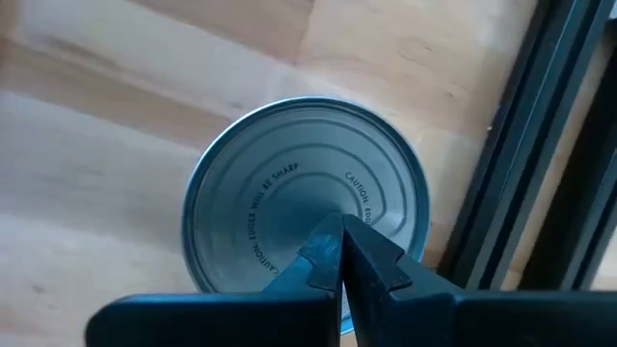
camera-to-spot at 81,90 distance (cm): 10.9
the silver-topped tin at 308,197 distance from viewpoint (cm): 12.7
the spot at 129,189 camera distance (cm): 11.8
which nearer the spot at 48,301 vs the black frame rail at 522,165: spot at 48,301
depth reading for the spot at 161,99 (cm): 11.5
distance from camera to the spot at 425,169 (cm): 14.6
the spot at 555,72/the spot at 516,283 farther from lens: spot at 516,283
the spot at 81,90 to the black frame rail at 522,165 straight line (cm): 18.0
